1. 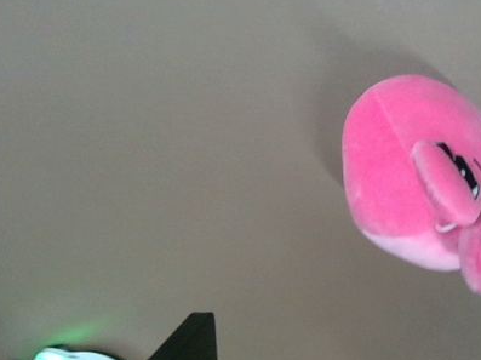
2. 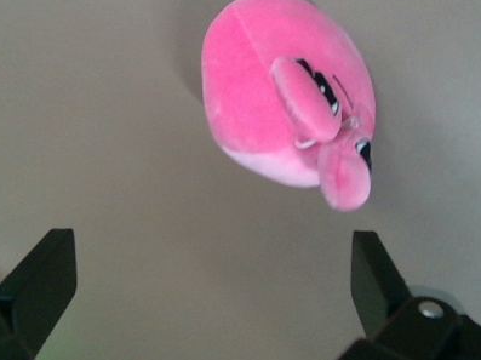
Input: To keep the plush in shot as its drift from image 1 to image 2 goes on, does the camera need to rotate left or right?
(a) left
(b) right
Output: a
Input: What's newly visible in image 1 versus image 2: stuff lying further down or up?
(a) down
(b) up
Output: b
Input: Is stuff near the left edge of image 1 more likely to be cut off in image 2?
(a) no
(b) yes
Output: b
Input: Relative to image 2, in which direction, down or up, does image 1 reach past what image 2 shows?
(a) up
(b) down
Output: a
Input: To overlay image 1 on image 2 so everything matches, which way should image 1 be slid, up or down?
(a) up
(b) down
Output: a
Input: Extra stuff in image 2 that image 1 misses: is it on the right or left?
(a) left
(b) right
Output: b
